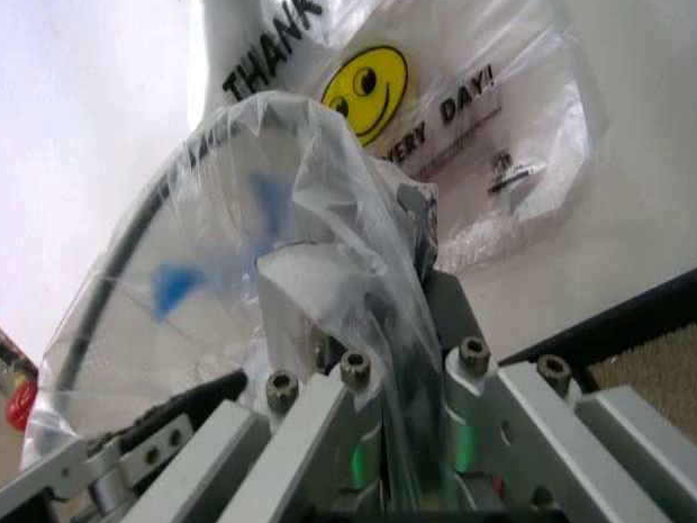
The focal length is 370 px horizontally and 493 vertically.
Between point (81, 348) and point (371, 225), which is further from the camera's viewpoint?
point (81, 348)

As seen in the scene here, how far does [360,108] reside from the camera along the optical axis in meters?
0.36

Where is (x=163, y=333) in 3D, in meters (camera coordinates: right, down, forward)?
(-0.109, 0.032, 0.213)

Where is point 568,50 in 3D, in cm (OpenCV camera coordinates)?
(17.0, -12.3, 28.4)

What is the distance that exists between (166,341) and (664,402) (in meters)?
0.49

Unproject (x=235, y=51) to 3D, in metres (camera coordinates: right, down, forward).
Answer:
(-0.108, -0.151, 0.349)

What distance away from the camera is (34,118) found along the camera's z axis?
49.0 cm

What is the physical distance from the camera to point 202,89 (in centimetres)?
33.6

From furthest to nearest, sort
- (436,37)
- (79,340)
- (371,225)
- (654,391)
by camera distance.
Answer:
(654,391) → (436,37) → (79,340) → (371,225)

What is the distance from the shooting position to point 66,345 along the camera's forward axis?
192 millimetres

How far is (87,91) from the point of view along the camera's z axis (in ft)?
1.50

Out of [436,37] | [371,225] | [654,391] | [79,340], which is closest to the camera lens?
[371,225]

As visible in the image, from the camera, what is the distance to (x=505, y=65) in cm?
30.8

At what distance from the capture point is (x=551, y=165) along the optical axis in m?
0.32

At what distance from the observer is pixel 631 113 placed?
14.23 inches

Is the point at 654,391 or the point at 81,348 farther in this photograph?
the point at 654,391

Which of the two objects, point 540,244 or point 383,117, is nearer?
point 383,117

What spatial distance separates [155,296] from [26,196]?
0.51m

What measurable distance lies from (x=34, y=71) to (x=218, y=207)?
1.477 ft

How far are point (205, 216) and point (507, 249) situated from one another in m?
0.29

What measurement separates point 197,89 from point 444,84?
227mm

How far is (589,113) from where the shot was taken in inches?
11.38

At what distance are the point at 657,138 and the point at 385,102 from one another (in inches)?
10.76
